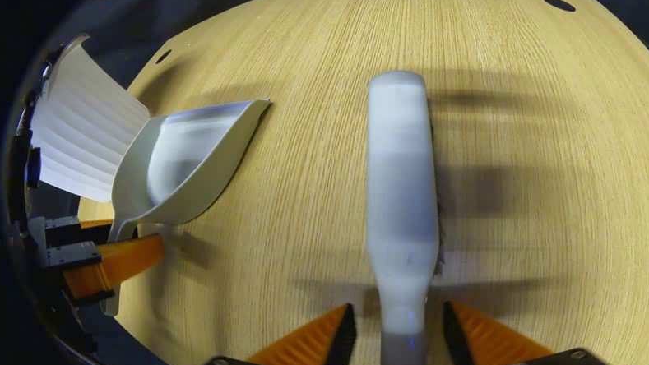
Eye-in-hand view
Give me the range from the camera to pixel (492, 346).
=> 6.8 centimeters.
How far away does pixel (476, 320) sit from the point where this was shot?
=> 9.2 centimeters.
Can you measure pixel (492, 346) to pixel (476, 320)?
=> 2.4 centimeters.
